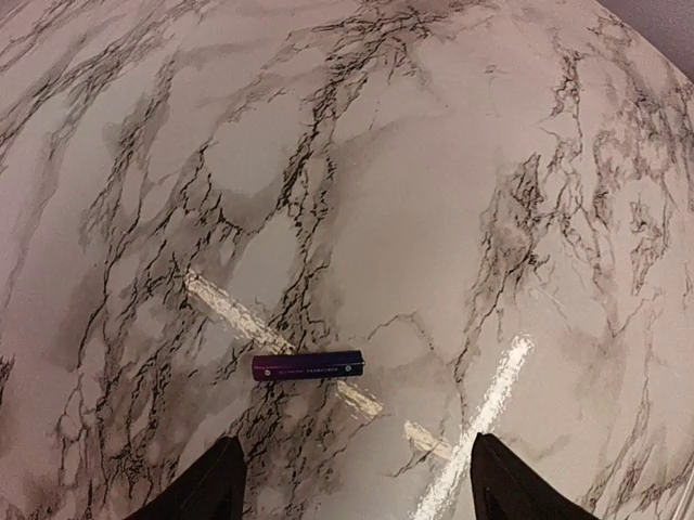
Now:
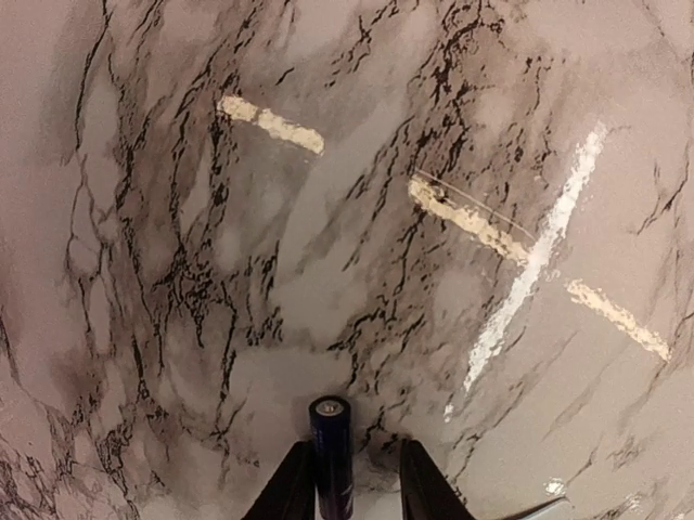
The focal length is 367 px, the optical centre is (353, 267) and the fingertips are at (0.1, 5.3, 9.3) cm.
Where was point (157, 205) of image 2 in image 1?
[119, 418]
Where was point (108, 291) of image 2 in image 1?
[81, 452]
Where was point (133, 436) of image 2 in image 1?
out of view
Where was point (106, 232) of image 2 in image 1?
[87, 420]
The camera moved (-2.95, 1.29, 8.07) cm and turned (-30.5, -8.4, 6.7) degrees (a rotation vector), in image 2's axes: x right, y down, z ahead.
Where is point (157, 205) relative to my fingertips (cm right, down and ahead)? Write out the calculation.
In image 1: (119, 418)
Lens distortion: too large to triangulate
Depth by eye ≈ 7.8 cm
Right of the camera ≈ -4.7 cm
Down from the camera ≈ -1.5 cm
From the fingertips = (right, down, depth) − fingertips = (-4.7, -1.5, 7.8) − (0.1, 5.3, 9.3) = (-4.8, -6.8, -1.5) cm
Would the fingertips close on that exact spot? no
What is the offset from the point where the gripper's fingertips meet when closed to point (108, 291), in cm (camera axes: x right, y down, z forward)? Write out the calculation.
In image 1: (81, 452)
Lens distortion: too large to triangulate
Depth by eye ≈ 8.5 cm
Right of the camera ≈ -6.7 cm
Down from the camera ≈ 0.7 cm
From the fingertips = (right, down, depth) − fingertips = (-6.7, 0.7, 8.5) − (0.1, 5.3, 9.3) = (-6.8, -4.6, -0.8) cm
Would the fingertips close on that exact spot? no
